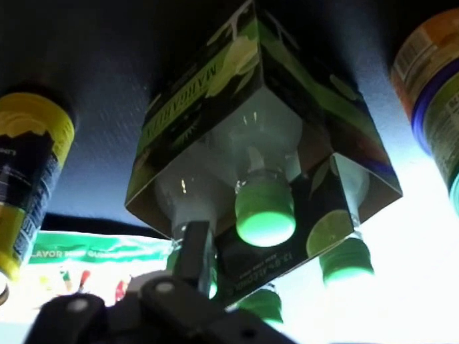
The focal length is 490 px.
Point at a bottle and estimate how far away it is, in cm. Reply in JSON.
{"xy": [257, 135], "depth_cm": 24.4}
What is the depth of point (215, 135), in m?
0.244
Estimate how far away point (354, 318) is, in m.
0.562
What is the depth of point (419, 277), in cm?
51.6
